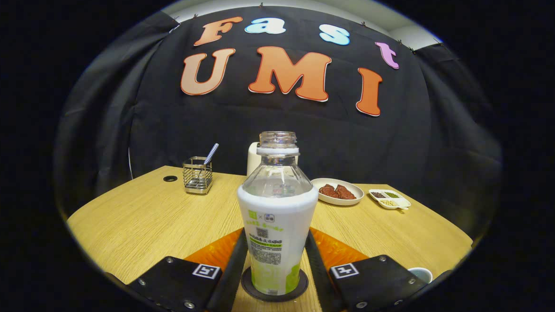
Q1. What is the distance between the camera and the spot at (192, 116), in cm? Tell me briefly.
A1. Estimated at 60.2 centimeters.

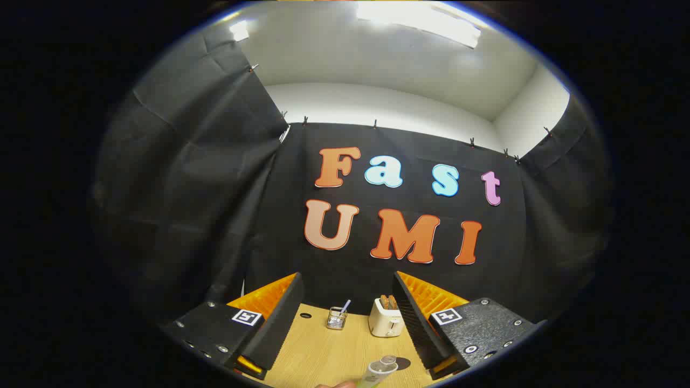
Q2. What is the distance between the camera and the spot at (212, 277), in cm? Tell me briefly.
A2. Estimated at 58.5 centimeters.

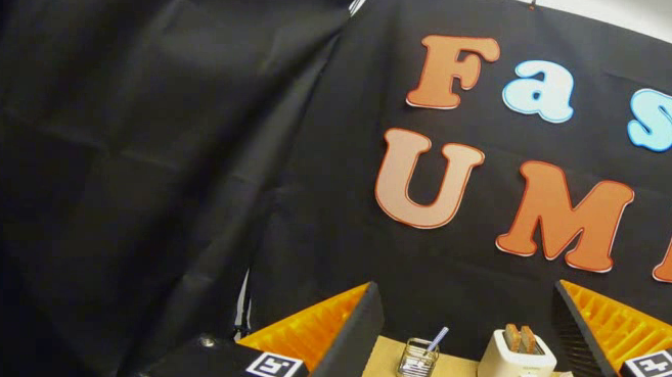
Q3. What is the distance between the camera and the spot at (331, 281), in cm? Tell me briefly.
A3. Estimated at 98.3 centimeters.

